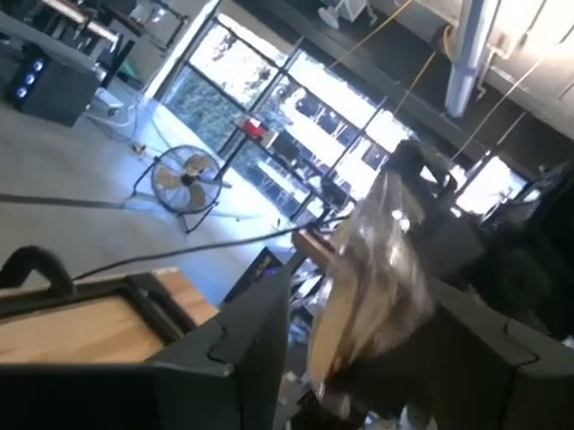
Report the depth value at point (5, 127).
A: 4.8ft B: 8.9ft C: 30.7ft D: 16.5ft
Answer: B
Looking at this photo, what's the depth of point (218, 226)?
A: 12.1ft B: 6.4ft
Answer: A
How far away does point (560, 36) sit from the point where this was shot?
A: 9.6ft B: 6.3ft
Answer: A
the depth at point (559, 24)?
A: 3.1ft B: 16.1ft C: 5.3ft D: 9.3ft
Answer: D
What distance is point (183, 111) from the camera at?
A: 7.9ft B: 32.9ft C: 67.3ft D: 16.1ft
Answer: D
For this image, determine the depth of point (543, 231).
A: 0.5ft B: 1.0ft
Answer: A
